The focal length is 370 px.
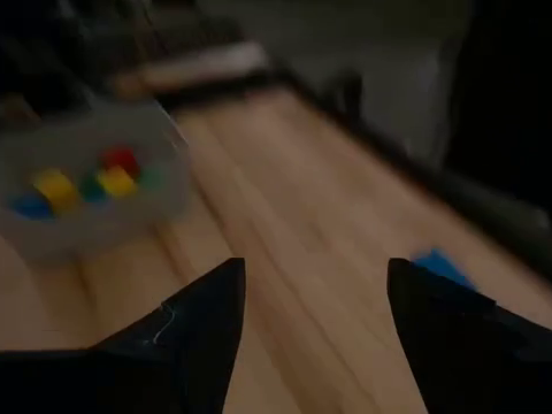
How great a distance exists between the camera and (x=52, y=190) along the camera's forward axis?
1.330ft

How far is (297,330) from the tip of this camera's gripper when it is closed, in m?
0.233

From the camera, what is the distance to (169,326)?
66 millimetres

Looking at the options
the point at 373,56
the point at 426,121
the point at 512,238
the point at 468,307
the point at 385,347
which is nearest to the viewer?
the point at 468,307

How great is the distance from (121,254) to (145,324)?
0.346 m

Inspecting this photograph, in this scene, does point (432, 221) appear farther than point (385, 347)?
Yes

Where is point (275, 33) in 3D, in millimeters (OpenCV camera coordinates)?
(-2, -1520, 3281)

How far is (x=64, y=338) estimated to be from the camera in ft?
1.039

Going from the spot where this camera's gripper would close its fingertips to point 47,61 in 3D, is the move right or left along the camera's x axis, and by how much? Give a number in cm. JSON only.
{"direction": "left", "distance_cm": 16.3}

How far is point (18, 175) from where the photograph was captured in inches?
16.53

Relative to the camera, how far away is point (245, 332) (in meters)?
0.322

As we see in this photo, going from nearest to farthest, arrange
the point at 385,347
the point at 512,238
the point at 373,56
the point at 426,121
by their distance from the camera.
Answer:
the point at 385,347
the point at 512,238
the point at 426,121
the point at 373,56

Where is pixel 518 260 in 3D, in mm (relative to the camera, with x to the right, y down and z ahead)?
(254, 56, 383)

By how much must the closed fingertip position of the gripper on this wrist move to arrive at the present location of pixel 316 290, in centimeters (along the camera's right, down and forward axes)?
(2.6, 6.0, 24.6)

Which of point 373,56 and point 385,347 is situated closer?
point 385,347

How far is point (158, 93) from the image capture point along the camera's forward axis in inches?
24.33

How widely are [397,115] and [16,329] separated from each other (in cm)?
229.5

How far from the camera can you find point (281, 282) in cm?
36.1

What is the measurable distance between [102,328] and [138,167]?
0.204 m

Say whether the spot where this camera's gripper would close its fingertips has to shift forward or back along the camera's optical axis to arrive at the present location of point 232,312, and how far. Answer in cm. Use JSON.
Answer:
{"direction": "back", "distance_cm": 1.9}

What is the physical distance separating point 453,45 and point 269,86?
3137 mm

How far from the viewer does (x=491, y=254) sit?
389 millimetres

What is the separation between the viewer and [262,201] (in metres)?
0.448

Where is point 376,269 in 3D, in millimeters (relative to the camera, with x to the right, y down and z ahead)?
(102, 63, 374)

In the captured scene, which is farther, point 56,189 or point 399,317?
point 56,189

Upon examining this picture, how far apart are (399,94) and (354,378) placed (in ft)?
8.175

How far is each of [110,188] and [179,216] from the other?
8.0cm
